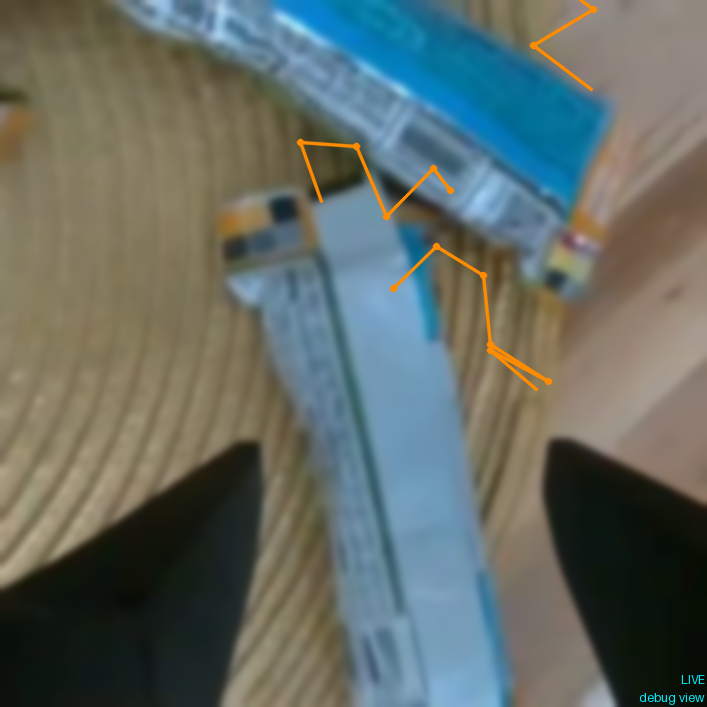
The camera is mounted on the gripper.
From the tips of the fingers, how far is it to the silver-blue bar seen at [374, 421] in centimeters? 0.9cm
